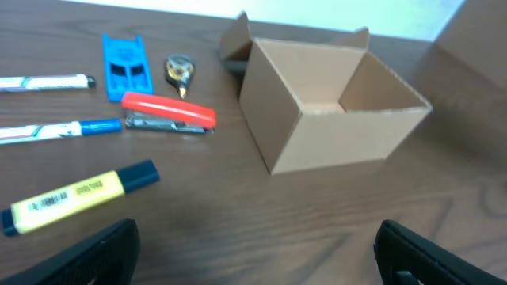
left or right for the dark cap at x=138, y=175
1: right
2: left
2
Along the direction of approach, how far does the yellow marker at x=32, y=213 lie ahead of the tips?
1: 1.6 inches
2: 6.7 inches
3: 3.2 inches
4: 0.8 inches
3
Is the yellow marker at x=32, y=213 found on the right side of the jaws from the camera's view?
1: Yes
2: No
2
how far is the dark cap at x=138, y=175 in front of gripper along the direction its pointing
1: 3.2 inches
2: 8.6 inches
3: 5.2 inches
4: 14.0 inches
3
hmm, the blue-capped marker at x=32, y=133... left of my hand or right?
1: left
2: right
1
Is the blue-capped marker at x=32, y=133 beyond where the jaws end up after a 2.6 inches advance along their pointing direction?
1: No
2: Yes
2
